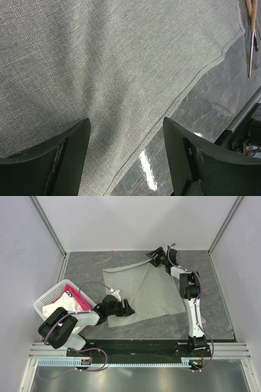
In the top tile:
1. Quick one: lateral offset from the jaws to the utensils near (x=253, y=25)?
10.8 in right, approximately.
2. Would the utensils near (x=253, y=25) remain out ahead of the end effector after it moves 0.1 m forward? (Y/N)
Y
